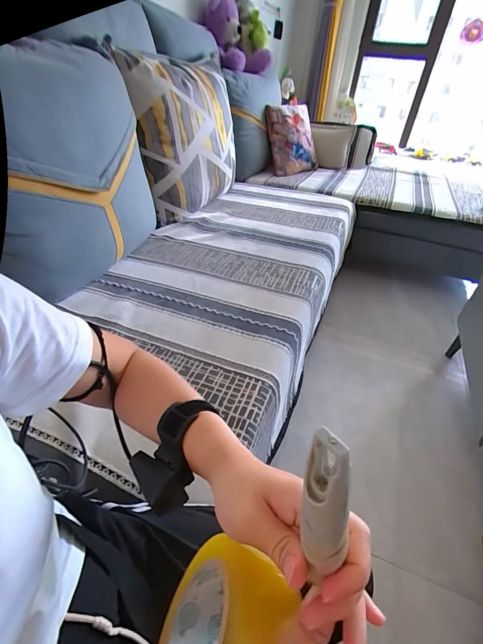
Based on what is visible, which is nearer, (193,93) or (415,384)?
(193,93)

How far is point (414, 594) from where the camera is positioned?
74.2 centimetres

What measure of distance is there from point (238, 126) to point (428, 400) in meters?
1.483

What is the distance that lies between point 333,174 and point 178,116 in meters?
1.226

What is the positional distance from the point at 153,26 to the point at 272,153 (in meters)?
0.798

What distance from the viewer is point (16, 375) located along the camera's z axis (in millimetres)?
254

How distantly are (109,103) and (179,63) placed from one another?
1.391 ft

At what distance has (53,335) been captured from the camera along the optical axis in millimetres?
280

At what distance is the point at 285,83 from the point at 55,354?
2.657m

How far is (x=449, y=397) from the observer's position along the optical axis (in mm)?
1180

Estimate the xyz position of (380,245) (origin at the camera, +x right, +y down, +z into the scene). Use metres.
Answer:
(0.741, -0.409, 1.740)

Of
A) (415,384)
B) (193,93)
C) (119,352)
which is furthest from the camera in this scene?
(415,384)

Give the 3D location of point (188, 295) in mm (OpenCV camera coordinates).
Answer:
(-144, -72, 890)

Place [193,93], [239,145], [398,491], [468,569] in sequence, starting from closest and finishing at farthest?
[468,569] < [398,491] < [193,93] < [239,145]

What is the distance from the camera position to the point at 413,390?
1.251 m

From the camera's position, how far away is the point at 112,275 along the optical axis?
0.941 metres

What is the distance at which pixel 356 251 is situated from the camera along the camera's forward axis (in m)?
1.809

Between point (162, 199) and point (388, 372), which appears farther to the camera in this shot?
point (388, 372)

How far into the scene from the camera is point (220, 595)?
266 mm

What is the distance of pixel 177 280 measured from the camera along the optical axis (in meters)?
0.945

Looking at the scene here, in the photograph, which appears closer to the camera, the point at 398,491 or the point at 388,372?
the point at 398,491

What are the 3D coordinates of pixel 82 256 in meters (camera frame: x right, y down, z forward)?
(-0.383, -0.158, 0.788)

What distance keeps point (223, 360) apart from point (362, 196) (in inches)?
52.68
